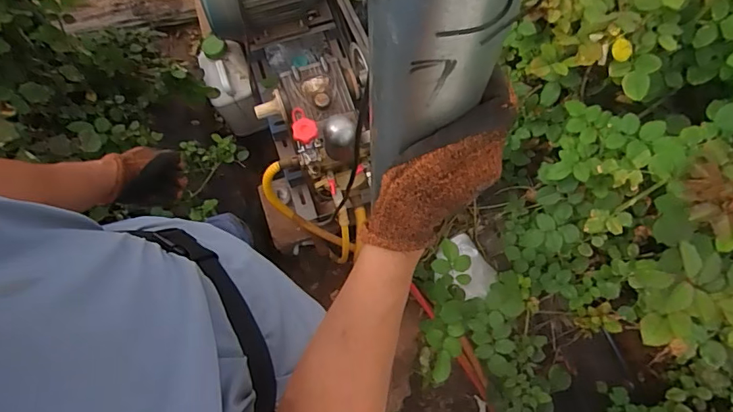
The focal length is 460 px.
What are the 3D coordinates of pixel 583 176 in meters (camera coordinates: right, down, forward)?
(0.439, -0.060, 0.935)

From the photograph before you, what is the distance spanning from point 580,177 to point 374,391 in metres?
0.765

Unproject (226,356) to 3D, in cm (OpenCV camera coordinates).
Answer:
(-11.8, 12.7, 39.1)

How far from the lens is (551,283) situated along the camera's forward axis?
1075 millimetres

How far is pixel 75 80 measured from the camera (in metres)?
1.221

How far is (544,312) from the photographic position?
1185 mm

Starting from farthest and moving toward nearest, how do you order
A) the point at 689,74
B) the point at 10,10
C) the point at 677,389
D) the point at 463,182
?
the point at 10,10 → the point at 677,389 → the point at 689,74 → the point at 463,182

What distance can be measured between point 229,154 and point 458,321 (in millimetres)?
627

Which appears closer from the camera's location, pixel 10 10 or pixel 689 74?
pixel 689 74

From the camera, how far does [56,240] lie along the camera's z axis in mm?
334

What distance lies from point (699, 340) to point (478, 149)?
84.3 cm

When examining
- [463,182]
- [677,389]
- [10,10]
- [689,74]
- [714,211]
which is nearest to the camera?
[463,182]

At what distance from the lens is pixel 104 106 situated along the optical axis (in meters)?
1.311

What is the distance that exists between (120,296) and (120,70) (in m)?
1.239

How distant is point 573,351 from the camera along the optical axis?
1.159 metres

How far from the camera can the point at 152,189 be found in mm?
723

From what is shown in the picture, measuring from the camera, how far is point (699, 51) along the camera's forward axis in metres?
0.801

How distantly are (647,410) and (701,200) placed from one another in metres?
0.605

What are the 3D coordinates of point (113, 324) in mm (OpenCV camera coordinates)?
(-157, 73, 288)

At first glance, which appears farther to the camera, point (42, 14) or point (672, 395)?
point (42, 14)

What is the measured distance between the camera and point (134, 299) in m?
0.324

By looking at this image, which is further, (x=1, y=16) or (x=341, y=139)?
(x=1, y=16)

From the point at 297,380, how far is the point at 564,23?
807 millimetres
